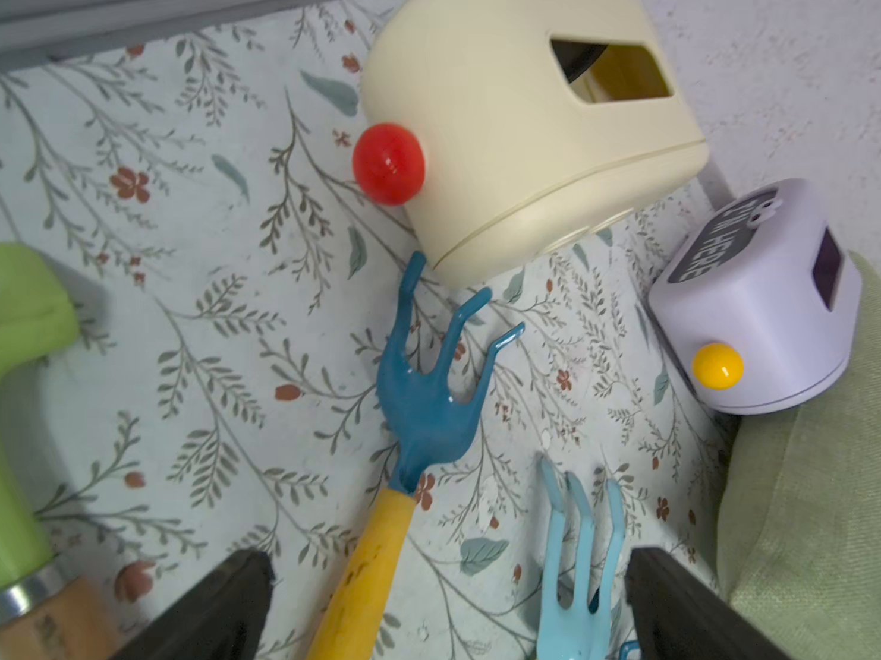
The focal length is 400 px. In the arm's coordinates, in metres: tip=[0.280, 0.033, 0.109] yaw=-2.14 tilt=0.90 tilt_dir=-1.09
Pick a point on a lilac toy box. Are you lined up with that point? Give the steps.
Lilac toy box: at (768, 312)
Going straight down, the gripper lands at: (342, 522)
Offset right in the image ~ 0.241 m
Offset up in the image ~ 0.109 m
Image right, in the arm's axes = (cos(yaw), sin(yaw)) = (cos(-2.14), sin(-2.14)) = (-0.539, -0.842)
Image up, in the arm's axes = (-sin(yaw), cos(yaw)) = (0.842, -0.539)
Move = offset right * image right + offset up * image up = 0.241 * (-0.539, -0.842) + 0.109 * (0.842, -0.539) = (-0.038, -0.262) m
New position = tip + move = (0.280, 0.033) + (-0.038, -0.262) = (0.242, -0.229) m
Distance to move = sqrt((-0.038)**2 + (-0.262)**2) = 0.265 m
Lined up (within 0.02 m)? 0.265 >= 0.02, so no
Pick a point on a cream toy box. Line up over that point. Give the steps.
Cream toy box: at (521, 114)
Going straight down, the gripper lands at: (342, 522)
Offset right in the image ~ 0.030 m
Offset up in the image ~ 0.141 m
Image right, in the arm's axes = (cos(yaw), sin(yaw)) = (cos(-2.14), sin(-2.14)) = (-0.539, -0.842)
Image up, in the arm's axes = (-sin(yaw), cos(yaw)) = (0.842, -0.539)
Move = offset right * image right + offset up * image up = 0.030 * (-0.539, -0.842) + 0.141 * (0.842, -0.539) = (0.103, -0.101) m
New position = tip + move = (0.280, 0.033) + (0.103, -0.101) = (0.383, -0.068) m
Distance to move = sqrt(0.103**2 + (-0.101)**2) = 0.144 m
Lined up already (within 0.02 m)? 0.144 >= 0.02, so no
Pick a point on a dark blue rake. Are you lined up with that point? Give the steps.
Dark blue rake: at (422, 392)
Going straight down, the gripper lands at: (342, 522)
Offset right in the image ~ 0.028 m
Offset up in the image ~ 0.053 m
Image right, in the arm's axes = (cos(yaw), sin(yaw)) = (cos(-2.14), sin(-2.14)) = (-0.539, -0.842)
Image up, in the arm's axes = (-sin(yaw), cos(yaw)) = (0.842, -0.539)
Move = offset right * image right + offset up * image up = 0.028 * (-0.539, -0.842) + 0.053 * (0.842, -0.539) = (0.030, -0.052) m
New position = tip + move = (0.280, 0.033) + (0.030, -0.052) = (0.310, -0.019) m
Distance to move = sqrt(0.030**2 + (-0.052)**2) = 0.060 m
Lined up (within 0.02 m)? 0.060 >= 0.02, so no
